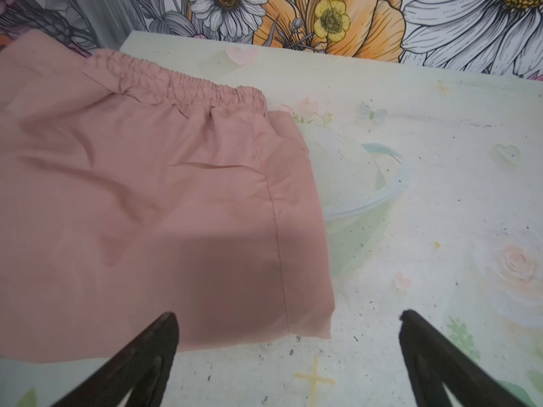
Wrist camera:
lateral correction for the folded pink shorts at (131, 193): left
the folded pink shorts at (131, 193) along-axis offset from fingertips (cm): 10.6
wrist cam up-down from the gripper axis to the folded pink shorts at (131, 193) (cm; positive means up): 0.7
